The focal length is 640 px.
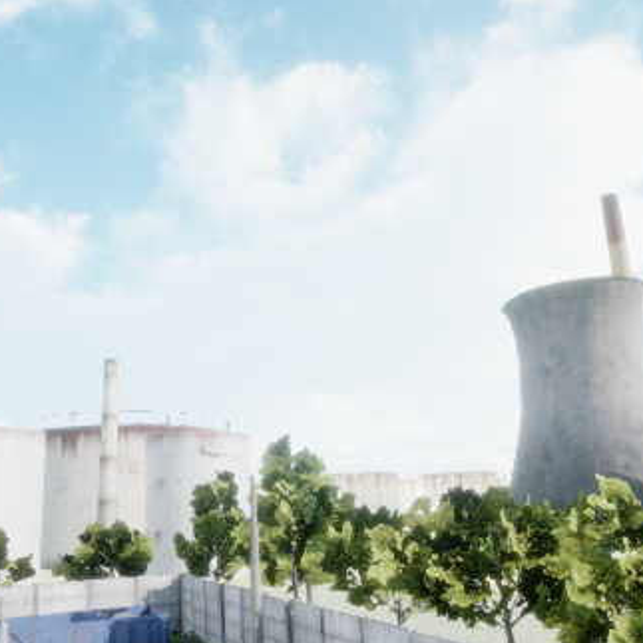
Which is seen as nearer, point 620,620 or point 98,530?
point 620,620

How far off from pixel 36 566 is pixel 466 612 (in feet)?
193

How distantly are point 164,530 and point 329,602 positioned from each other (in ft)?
90.6

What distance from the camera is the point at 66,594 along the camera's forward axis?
37.1 metres

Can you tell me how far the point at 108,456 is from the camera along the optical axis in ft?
226

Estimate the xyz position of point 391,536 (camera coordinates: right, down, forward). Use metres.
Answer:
(2.79, 9.09, 25.80)

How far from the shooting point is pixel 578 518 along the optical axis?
63.5 ft

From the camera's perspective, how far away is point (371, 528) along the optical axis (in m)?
26.3

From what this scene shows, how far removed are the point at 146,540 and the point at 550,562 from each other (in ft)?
93.9

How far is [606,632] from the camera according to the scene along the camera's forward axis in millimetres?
18770

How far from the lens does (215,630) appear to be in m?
33.7

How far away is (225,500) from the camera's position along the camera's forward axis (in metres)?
43.3

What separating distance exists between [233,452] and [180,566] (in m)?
14.3

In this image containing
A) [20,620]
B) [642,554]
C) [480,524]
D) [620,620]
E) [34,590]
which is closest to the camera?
[620,620]

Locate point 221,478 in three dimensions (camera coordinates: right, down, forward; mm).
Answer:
(-7203, 11585, 44234)

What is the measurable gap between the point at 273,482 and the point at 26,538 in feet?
149

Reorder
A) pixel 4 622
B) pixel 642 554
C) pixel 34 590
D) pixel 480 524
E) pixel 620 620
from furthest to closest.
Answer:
pixel 34 590 > pixel 4 622 > pixel 480 524 > pixel 642 554 > pixel 620 620

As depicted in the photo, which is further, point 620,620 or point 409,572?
point 409,572

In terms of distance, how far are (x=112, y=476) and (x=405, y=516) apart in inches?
1965

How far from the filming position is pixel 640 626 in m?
17.7

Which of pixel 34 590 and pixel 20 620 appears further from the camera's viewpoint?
pixel 34 590

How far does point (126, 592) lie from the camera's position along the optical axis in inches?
1523

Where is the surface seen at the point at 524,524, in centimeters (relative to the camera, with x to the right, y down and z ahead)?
(724, 753, 2285)
